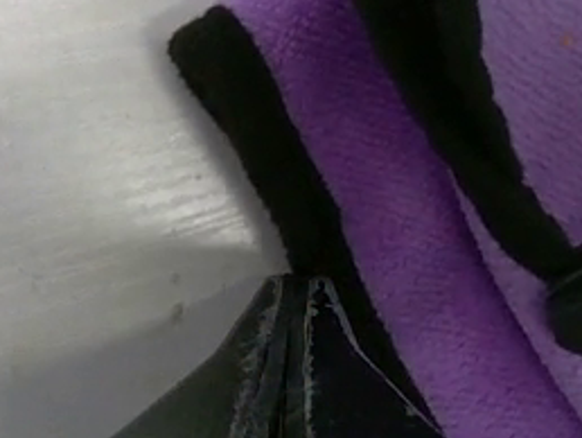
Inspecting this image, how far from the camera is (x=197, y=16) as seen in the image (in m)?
0.141

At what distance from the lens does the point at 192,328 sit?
0.148m

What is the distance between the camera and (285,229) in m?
0.148

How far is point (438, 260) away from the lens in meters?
0.149

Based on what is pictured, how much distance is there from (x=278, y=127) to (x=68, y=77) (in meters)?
0.033

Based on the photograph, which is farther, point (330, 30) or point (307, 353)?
point (330, 30)

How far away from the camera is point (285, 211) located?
14.5cm

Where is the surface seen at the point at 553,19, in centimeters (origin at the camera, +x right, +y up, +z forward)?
(4.3, 3.3, 13.9)

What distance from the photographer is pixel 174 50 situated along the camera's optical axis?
13.8 cm

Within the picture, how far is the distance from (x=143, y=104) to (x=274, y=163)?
2.3 cm

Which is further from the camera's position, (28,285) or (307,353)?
(28,285)

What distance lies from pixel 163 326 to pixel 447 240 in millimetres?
49

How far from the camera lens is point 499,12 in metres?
0.134

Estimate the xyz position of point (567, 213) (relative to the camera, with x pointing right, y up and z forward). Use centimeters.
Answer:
(4.8, 0.1, 15.0)

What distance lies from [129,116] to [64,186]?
15 millimetres

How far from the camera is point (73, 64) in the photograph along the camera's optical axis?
134 millimetres

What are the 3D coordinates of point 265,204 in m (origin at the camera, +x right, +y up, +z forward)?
(-0.004, 0.003, 0.149)

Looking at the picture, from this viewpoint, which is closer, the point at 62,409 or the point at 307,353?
the point at 307,353

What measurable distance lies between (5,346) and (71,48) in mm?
46

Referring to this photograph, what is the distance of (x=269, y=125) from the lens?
0.458 feet

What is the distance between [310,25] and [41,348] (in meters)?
0.064
